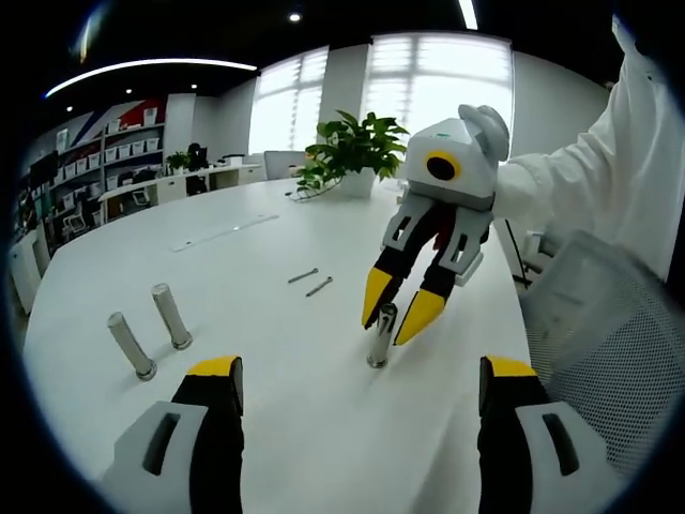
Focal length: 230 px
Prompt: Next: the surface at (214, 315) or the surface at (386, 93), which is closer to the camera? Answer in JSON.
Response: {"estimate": "surface at (214, 315)"}

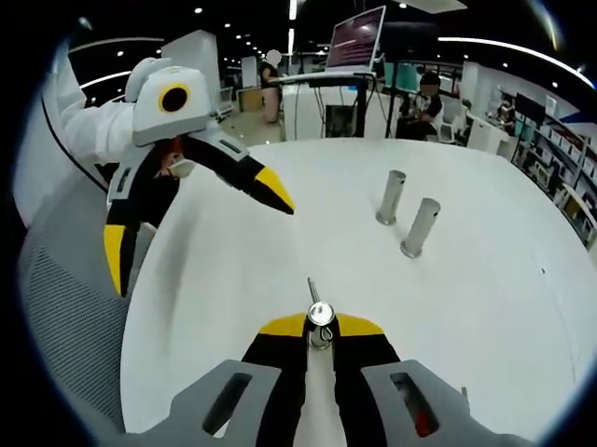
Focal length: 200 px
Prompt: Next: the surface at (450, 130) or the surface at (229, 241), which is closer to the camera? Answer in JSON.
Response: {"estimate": "surface at (229, 241)"}

